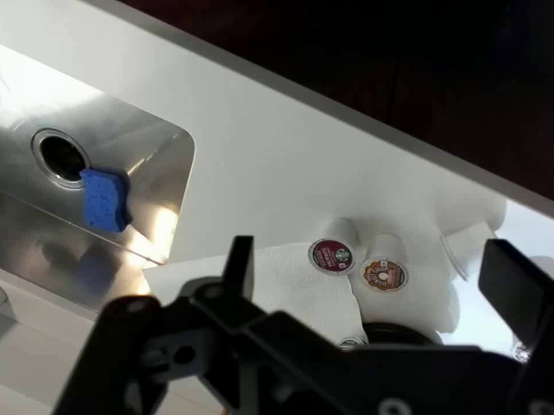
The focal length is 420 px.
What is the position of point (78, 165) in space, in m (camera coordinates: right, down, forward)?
(-0.343, -0.072, 0.743)

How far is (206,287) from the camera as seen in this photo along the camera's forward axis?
0.116m

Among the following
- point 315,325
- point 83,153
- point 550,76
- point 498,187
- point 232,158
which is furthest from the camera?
point 550,76

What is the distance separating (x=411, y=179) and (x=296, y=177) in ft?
0.371

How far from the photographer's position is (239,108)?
0.408 meters

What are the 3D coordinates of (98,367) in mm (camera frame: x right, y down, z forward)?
(-36, 33, 87)

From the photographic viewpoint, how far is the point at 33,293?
76.8 centimetres

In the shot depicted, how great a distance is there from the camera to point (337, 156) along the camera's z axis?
1.336 feet

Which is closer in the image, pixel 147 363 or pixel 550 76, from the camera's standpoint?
pixel 147 363

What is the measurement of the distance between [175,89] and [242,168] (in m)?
0.102

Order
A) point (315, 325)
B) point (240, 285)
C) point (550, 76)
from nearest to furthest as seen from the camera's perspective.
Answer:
point (240, 285) → point (315, 325) → point (550, 76)

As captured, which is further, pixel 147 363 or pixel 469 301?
pixel 469 301

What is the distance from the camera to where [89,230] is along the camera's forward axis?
33.17 inches

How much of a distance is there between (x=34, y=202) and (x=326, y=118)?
0.680 metres

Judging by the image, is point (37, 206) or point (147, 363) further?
point (37, 206)

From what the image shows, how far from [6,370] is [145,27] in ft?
2.250

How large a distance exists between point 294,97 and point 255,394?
325 mm

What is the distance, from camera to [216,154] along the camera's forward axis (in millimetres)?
445

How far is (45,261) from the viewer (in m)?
0.809

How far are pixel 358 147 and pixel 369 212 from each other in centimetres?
7.5

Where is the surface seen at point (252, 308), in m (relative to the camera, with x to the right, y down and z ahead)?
(-0.006, 0.026, 0.108)

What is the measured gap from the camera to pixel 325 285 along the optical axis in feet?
1.641

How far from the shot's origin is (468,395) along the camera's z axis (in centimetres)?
8.3
